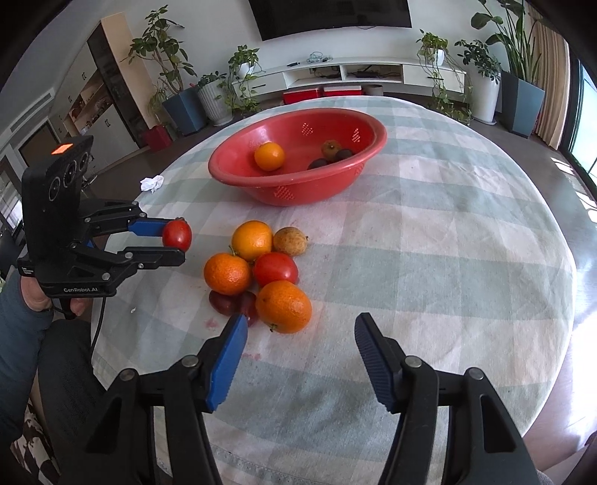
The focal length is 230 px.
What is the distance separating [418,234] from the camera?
18.3cm

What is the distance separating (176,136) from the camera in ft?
7.45

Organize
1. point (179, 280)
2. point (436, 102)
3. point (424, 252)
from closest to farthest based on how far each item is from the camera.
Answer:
point (424, 252) < point (179, 280) < point (436, 102)

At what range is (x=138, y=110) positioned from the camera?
1.95 metres

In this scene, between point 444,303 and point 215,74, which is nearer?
point 444,303

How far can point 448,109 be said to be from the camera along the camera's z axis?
119.1 cm

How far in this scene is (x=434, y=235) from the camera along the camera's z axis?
17.8 centimetres

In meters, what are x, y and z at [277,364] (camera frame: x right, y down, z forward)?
(-0.015, 0.073, 0.148)

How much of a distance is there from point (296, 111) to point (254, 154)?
93mm

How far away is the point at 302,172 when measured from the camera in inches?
6.53

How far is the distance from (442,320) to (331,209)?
146 mm

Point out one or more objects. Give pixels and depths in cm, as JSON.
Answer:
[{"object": "round table", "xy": [447, 261], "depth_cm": 16.1}, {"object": "brownish fruit", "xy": [290, 241], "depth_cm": 18.4}, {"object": "mandarin", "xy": [227, 273], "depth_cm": 16.3}]

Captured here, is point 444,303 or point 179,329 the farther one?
point 179,329

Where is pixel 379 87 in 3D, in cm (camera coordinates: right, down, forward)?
(69.3, -148.0, 147.8)

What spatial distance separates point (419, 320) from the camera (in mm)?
142

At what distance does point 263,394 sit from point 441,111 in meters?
1.97

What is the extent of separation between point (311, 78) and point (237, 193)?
2.13 metres

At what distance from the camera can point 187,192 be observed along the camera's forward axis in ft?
1.03
